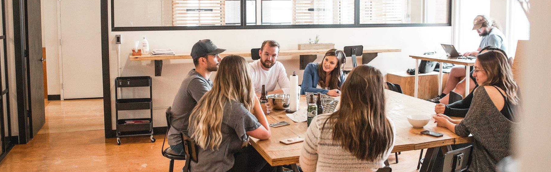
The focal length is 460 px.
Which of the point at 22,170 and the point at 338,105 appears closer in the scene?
the point at 338,105

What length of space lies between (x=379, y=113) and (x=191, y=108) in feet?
4.25

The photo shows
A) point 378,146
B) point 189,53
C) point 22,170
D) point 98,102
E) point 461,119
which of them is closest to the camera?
point 378,146

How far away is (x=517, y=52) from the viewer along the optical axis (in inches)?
160

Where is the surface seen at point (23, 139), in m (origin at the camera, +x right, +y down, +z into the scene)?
(-2.63, 0.56, 4.75)

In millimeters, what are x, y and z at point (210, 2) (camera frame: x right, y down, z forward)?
(-729, -940, 5155)

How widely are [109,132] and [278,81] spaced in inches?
83.8

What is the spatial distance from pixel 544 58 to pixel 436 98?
5.99m

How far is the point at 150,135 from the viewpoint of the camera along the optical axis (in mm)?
4956

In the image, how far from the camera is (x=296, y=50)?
5340mm

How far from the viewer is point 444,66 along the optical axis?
6352 mm

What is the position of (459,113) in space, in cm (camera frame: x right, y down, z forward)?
(115, 17, 289)

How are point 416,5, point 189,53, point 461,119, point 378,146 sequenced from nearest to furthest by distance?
1. point 378,146
2. point 461,119
3. point 189,53
4. point 416,5

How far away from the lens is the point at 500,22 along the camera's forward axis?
6.11 m

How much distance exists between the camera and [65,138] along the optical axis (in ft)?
16.5

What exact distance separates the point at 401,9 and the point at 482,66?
3607mm

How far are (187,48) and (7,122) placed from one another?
6.34 feet

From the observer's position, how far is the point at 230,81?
2.35 m

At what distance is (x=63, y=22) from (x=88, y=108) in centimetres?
146

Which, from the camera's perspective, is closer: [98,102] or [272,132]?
[272,132]

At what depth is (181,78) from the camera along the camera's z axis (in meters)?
5.19

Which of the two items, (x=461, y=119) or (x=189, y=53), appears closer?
(x=461, y=119)

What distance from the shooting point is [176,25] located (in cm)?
511
